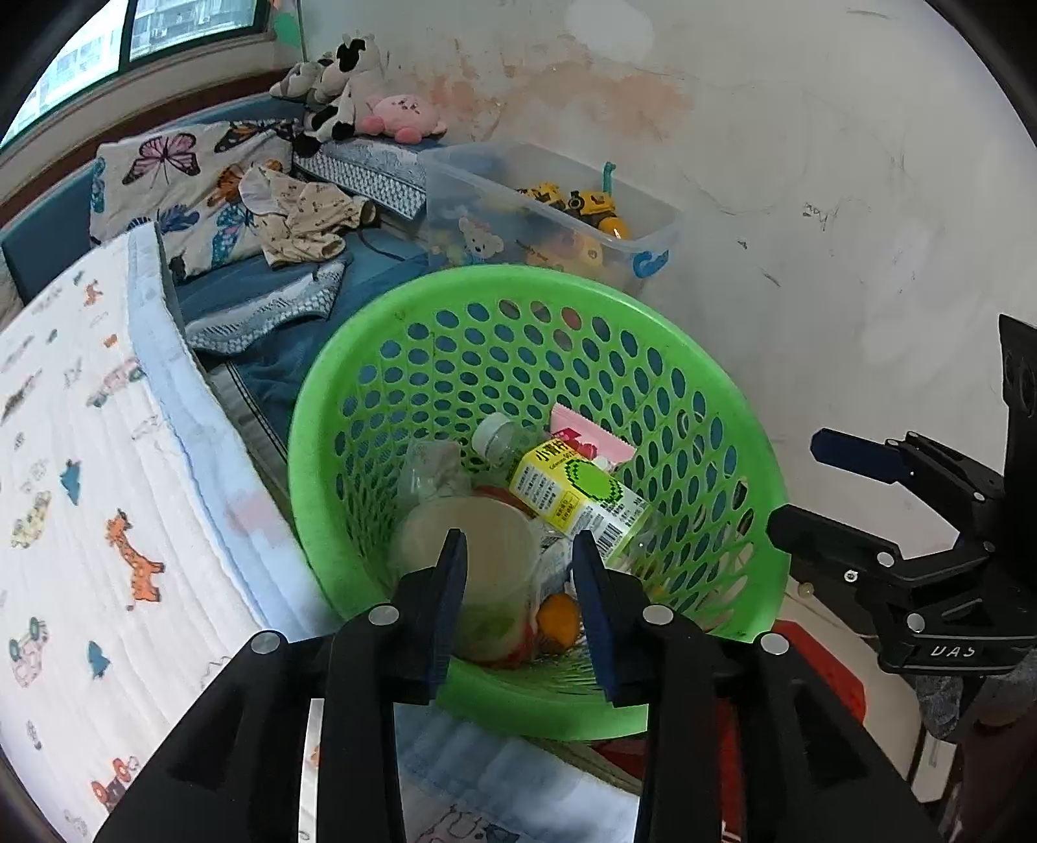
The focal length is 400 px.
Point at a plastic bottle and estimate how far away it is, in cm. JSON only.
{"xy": [621, 519], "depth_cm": 26.6}
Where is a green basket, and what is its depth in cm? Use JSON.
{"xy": [455, 346], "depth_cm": 26.6}
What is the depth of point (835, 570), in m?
0.10
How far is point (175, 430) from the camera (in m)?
0.14
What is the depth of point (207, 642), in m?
0.10
